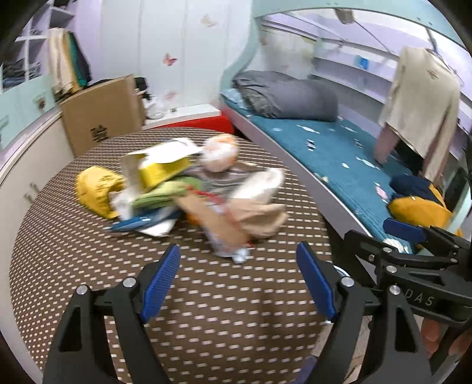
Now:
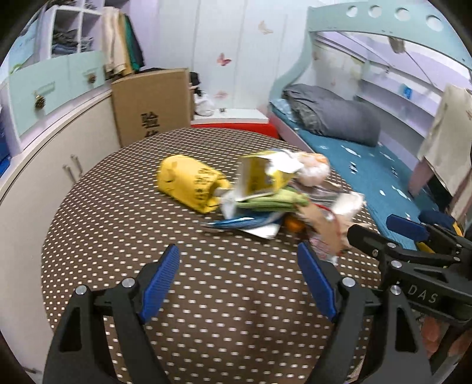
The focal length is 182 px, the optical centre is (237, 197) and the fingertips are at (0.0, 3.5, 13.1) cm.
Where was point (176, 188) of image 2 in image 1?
[89, 198]
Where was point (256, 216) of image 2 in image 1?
[148, 214]
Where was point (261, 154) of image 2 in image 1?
[143, 150]
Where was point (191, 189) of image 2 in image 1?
[94, 198]
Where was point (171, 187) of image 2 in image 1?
[86, 198]
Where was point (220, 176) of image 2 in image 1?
[120, 180]
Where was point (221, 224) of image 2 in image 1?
[118, 227]
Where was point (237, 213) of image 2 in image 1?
[135, 214]
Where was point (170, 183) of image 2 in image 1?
[84, 195]
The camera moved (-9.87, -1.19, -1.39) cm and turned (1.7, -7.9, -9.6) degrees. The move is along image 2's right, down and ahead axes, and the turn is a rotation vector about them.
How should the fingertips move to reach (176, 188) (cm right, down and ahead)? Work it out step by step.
In image 1: (89, 198)
Lens distortion: too large to triangulate
Depth ≈ 23.6 cm
Right of the camera ≈ -8.2 cm
Down from the camera ≈ -1.3 cm
From the fingertips = (right, down, depth) − fingertips = (-8.2, -1.3, 23.6) − (0.0, 3.5, 13.1) = (-8.2, -4.8, 10.5) cm
Between the fingers? no
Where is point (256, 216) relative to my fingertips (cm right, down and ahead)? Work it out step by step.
In image 1: (148, 214)
Lens distortion: too large to triangulate
Depth ≈ 21.2 cm
Right of the camera = (x − centre x) × depth ÷ focal length = (256 − 237) × 21.2 ÷ 182 = 2.2 cm
Down from the camera = (y − centre y) × depth ÷ focal length = (216 − 197) × 21.2 ÷ 182 = 2.2 cm
From the fingertips = (right, down, depth) − fingertips = (2.2, 2.2, 21.2) − (0.0, 3.5, 13.1) = (2.2, -1.3, 8.1) cm
Between the fingers? no
